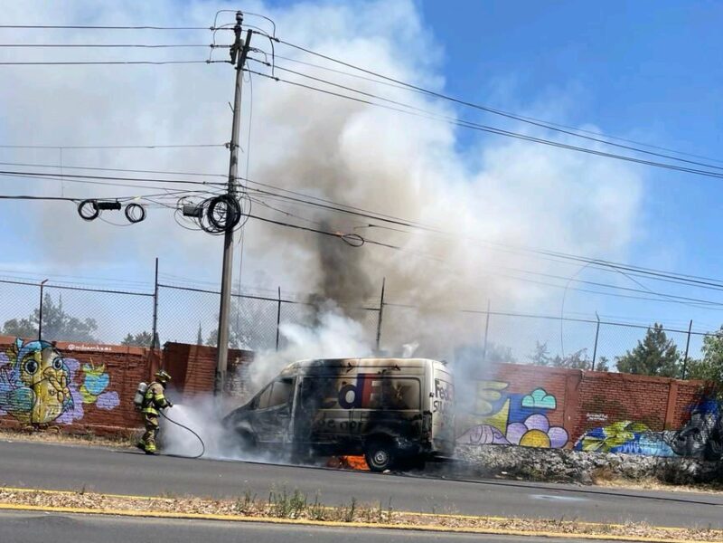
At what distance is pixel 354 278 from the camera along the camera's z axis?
70.4ft

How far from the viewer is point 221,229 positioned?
1622 centimetres

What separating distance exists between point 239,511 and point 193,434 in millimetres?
7776

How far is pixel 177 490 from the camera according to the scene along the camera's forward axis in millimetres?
8602

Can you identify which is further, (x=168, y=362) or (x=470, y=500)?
(x=168, y=362)

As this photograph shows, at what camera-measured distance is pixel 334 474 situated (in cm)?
1184

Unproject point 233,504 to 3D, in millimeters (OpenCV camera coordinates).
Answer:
(-1328, 2416, 7512)

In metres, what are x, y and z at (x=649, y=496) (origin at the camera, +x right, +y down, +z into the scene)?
(5.15, 4.02, 12.95)

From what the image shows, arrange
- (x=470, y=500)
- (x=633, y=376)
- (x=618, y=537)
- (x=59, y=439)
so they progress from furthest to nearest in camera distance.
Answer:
(x=633, y=376) → (x=59, y=439) → (x=470, y=500) → (x=618, y=537)

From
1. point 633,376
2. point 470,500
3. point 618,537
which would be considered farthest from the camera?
point 633,376

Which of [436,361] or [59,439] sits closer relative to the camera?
[436,361]

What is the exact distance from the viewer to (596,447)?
61.7ft

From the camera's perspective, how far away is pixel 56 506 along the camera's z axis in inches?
270

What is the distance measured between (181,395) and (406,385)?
6343 millimetres

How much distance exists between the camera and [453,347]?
18.7 metres

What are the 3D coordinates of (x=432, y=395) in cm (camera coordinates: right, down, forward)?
(129, 224, 1314)

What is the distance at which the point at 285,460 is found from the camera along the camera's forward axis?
45.4ft

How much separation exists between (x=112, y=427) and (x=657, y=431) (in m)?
13.7

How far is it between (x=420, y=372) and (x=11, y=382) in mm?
9937

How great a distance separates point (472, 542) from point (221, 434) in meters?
8.44

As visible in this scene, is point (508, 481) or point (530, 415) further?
point (530, 415)

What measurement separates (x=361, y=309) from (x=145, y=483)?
1068 centimetres

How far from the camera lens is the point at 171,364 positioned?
17188 mm
